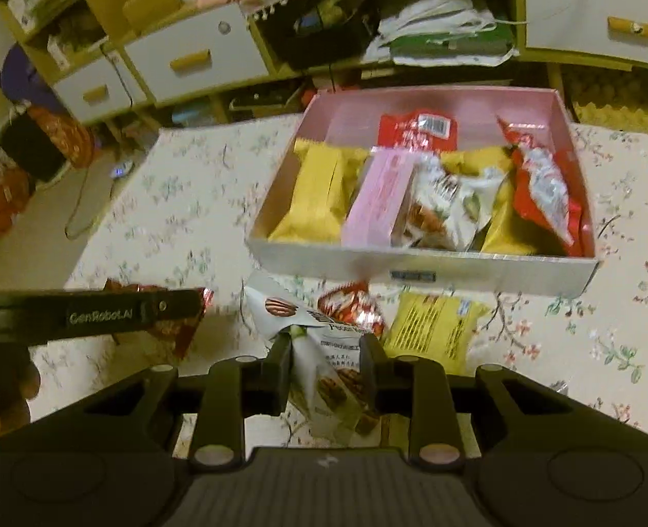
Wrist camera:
1. distance from camera to the surface at (512, 343)?
About 223 mm.
2. Which sits further from the lens, the surface at (534, 271) or the surface at (215, 25)?
The surface at (215, 25).
3. Can you tell how far the surface at (111, 25) is from the camera?
About 709 mm.
4. Along the viewing direction, how far away is the surface at (81, 96)?
About 915 mm.
5. Quick one: depth of the surface at (62, 250)?
About 1006 mm.
